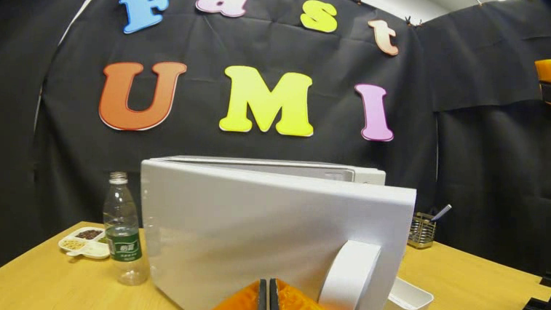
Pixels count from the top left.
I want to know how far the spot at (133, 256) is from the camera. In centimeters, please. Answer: 28.9 centimeters
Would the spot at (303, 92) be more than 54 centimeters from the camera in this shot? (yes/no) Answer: Yes
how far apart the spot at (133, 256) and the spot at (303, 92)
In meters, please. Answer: 0.800 meters
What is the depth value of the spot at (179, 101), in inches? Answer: 28.4 inches
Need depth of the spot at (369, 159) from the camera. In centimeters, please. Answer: 87.8 centimeters
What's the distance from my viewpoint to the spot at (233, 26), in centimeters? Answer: 80.0 centimeters
